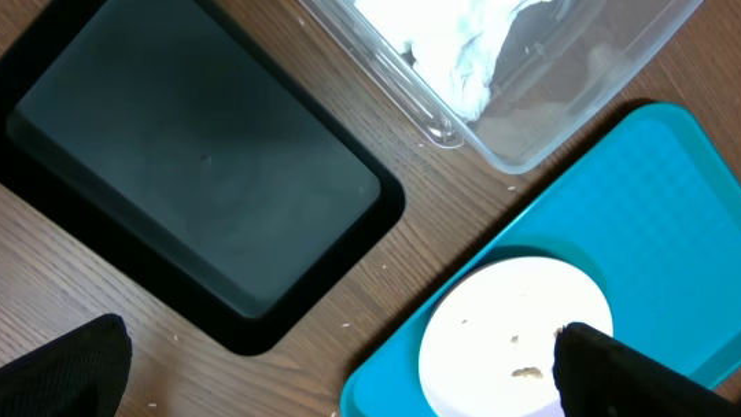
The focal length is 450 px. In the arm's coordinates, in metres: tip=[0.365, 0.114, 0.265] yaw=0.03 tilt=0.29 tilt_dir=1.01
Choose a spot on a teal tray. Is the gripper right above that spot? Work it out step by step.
Teal tray: pixel (647, 216)
Going straight down, the gripper lands at: (289, 152)
Gap right in the picture ≈ 0.332 m
Gap up in the picture ≈ -0.063 m
Picture right, in the arm's axes = (cos(yaw), sin(yaw)) = (cos(0.03), sin(0.03)) = (1.000, 0.030)
Picture up, in the arm's axes = (-sin(yaw), cos(yaw)) = (-0.030, 1.000)
Move = gap right × picture right + gap up × picture up = 0.332 × (1.000, 0.030) + (-0.063) × (-0.030, 1.000) = (0.334, -0.053) m
Goal = tip + move = (0.365, 0.114) + (0.334, -0.053) = (0.699, 0.061) m
Distance to move = √(0.334² + (-0.053)²) = 0.338 m
Lined up (within 0.02 m)? 0.338 ≥ 0.02, so no
